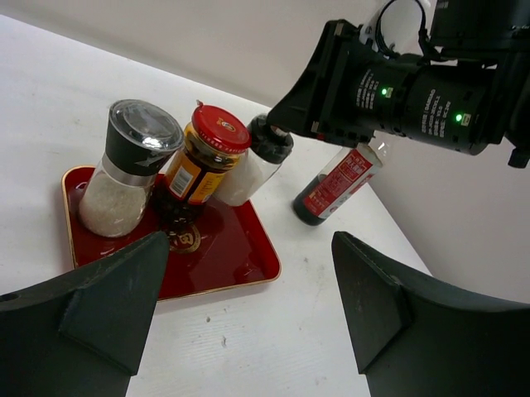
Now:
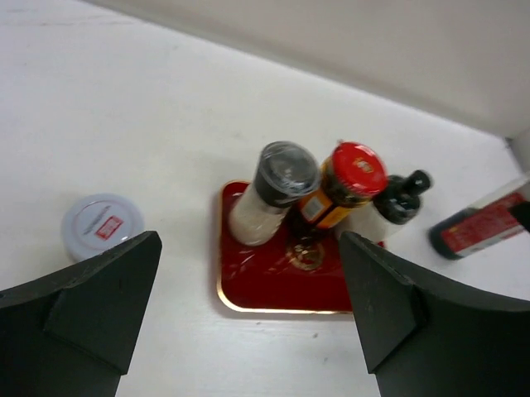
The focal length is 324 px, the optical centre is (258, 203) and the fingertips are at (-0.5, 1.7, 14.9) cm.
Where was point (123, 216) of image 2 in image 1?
out of view
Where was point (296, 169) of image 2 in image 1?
[156, 125]
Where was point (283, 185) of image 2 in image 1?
[144, 140]
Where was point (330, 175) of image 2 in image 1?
[193, 141]
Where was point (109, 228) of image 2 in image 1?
out of view
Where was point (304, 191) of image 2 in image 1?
[170, 147]
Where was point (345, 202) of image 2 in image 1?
[215, 166]
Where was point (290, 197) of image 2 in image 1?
[154, 154]
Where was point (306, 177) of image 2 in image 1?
[170, 132]
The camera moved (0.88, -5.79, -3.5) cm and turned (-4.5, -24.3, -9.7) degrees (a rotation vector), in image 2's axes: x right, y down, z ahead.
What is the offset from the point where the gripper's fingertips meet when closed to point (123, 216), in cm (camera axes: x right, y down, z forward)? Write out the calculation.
Match in image 1: out of view, so can't triangulate
Depth by eye ~ 27.0 cm
Right of the camera = (x - centre x) * depth / focal length = (123 - 258) * 27.0 / 324 = -11.2 cm
Down from the camera = (y - centre y) * depth / focal length = (216 - 203) * 27.0 / 324 = 1.1 cm
Offset = (right, down, depth) - fingertips = (-11.2, 1.1, 27.0) - (-0.5, 1.7, 14.9) = (-10.7, -0.6, 12.1) cm
Would closing now pinch that exact spot? no
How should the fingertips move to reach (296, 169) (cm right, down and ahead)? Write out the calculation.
Match in image 1: (156, 125)
Lens distortion: small
Without the rotation = (156, 125) rotated by (4.5, 24.3, 9.7) degrees = (312, 96)
Shift in y = 96 - 169 = -73 px
Pixels from centre = 96 - 203 = -107 px
Depth = (focal length * move down - pixels from centre * move ahead) / shift = (324 * (-5.79) - (-107) * (-3.5)) / (-73) = (-1875.96 - 374.5) / (-73) = -2250.46 / (-73) = 30.8 cm
Right of the camera = (x - centre x) * depth / focal length = (296 - 258) * 30.8 / 324 = 3.6 cm
Down from the camera = (y - centre y) * depth / focal length = (169 - 203) * 30.8 / 324 = -3.2 cm
Offset = (right, down, depth) - fingertips = (3.6, -3.2, 30.8) - (-0.5, 1.7, 14.9) = (4.1, -4.9, 15.9) cm
Would closing now pinch that exact spot? no
